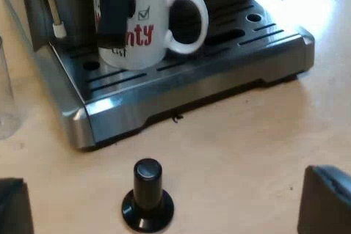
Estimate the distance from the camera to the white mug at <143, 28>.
452 millimeters
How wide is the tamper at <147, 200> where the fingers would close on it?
42 millimeters
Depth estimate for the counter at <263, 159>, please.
475 millimeters
